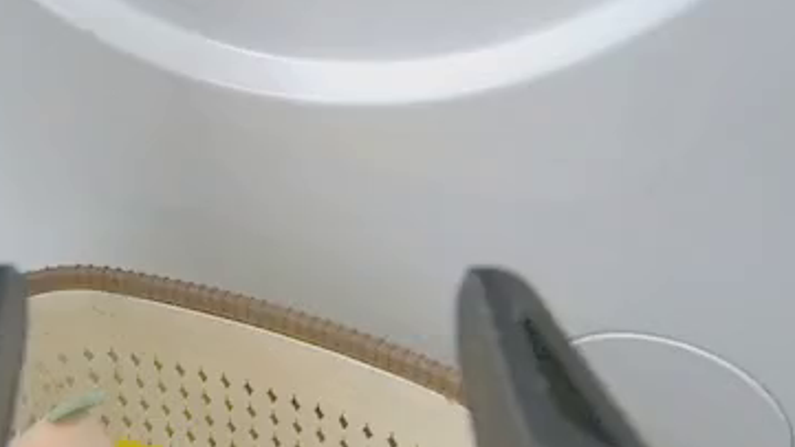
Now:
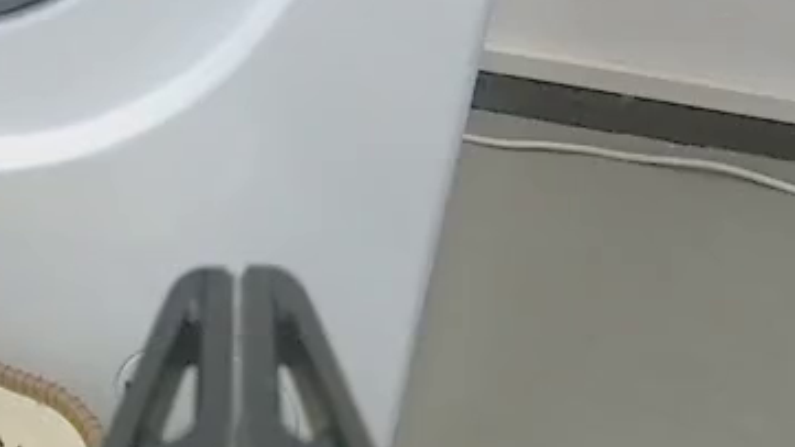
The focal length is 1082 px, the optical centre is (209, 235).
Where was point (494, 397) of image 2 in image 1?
out of view
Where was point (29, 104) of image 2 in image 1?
[447, 16]
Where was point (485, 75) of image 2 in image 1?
out of view
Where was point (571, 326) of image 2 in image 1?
out of view
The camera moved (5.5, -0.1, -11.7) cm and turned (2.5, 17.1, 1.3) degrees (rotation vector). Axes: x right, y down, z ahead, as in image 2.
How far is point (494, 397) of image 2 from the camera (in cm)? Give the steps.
Same point in image 1: out of view, so can't triangulate
Depth ≈ 79.7 cm
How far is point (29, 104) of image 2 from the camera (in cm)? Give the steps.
Same point in image 1: (447, 16)
Lens distortion: small
With the camera's turn undone = (447, 16) rotated by (-2.5, -17.1, -1.3) degrees = (115, 67)
Shift in x = 115 − 29 = 86 px
Pixels from centre = 115 − 209 = -94 px
Depth = (focal length × move right − pixels from centre × move ahead) ÷ shift = (1082 × 5.5 − (-94) × (-11.7)) ÷ 86 = (5951 − 1099.8) ÷ 86 = 4851.2 ÷ 86 = 56.4 cm
